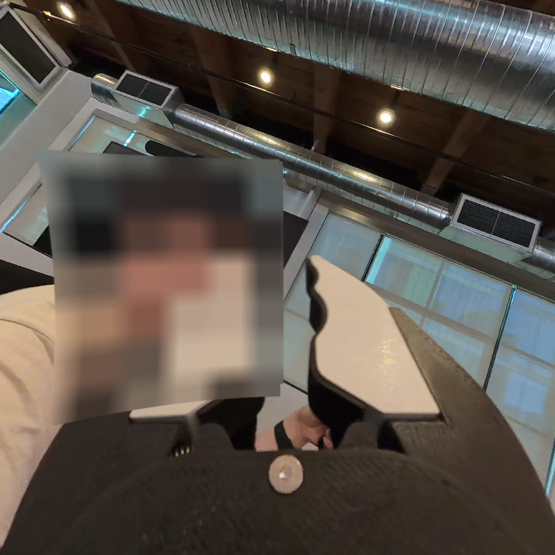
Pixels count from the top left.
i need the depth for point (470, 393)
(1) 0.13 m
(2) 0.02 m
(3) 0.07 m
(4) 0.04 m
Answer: 3
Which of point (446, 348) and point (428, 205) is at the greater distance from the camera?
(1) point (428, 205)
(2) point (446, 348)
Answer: 2
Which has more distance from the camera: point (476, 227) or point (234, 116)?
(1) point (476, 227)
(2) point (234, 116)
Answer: 2
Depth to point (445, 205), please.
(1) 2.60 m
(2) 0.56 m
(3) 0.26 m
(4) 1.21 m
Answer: 1
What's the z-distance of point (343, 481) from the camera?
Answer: 0.05 m.
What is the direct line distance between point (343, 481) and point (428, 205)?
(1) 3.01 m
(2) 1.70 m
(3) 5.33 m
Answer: 1
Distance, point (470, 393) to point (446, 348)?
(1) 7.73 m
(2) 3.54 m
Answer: 2
